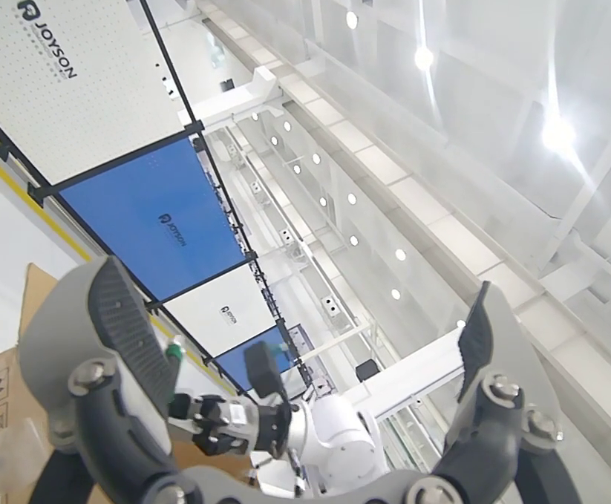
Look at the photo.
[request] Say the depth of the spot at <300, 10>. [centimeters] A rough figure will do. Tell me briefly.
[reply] The distance between the lens and the spot at <300, 10> is 727 centimeters.
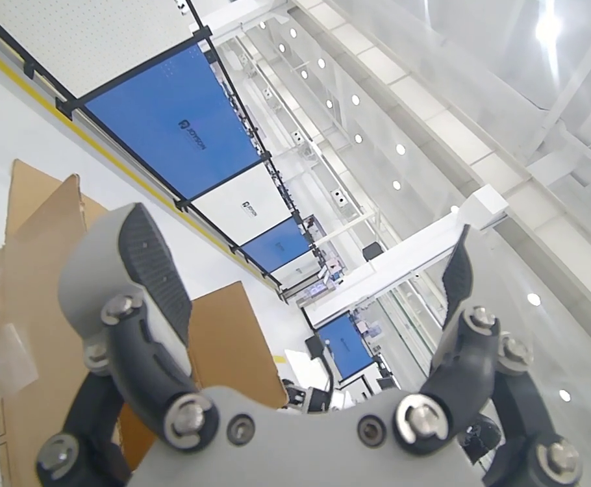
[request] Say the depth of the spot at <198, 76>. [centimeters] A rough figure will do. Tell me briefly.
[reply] The distance between the lens and the spot at <198, 76> is 236 centimeters.
